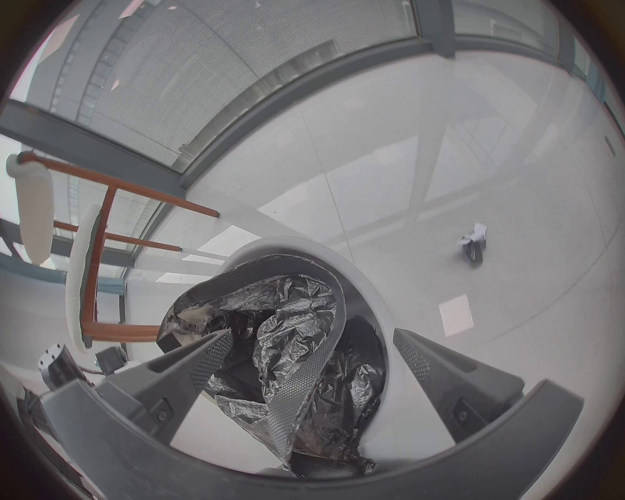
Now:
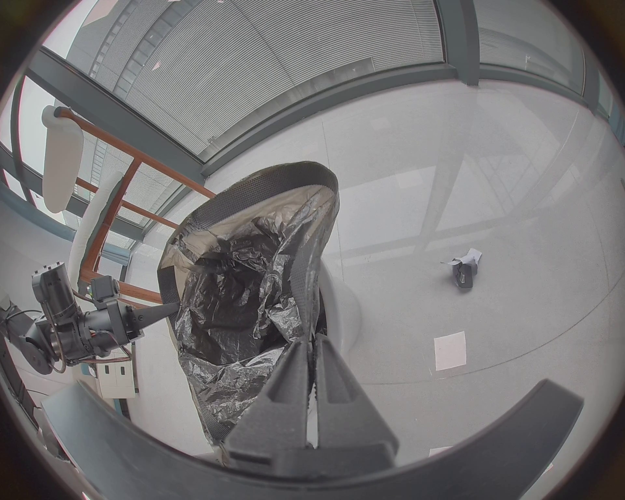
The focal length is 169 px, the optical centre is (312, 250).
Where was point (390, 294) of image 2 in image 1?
[406, 280]
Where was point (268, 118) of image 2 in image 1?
[240, 116]
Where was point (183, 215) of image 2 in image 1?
[169, 233]
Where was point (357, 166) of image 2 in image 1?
[348, 153]
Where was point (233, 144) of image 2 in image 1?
[208, 149]
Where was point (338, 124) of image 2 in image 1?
[317, 111]
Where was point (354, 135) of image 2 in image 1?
[338, 120]
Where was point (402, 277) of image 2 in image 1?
[415, 262]
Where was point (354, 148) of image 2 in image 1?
[341, 135]
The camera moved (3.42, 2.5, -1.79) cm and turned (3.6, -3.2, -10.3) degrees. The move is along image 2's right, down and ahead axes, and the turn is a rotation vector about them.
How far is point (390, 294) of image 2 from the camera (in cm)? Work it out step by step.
In image 1: (406, 280)
Lens distortion: too large to triangulate
Depth by eye ≈ 29.8 cm
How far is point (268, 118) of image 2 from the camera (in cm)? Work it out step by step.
In image 1: (240, 116)
Lens distortion: too large to triangulate
Depth by eye ≈ 66.7 cm
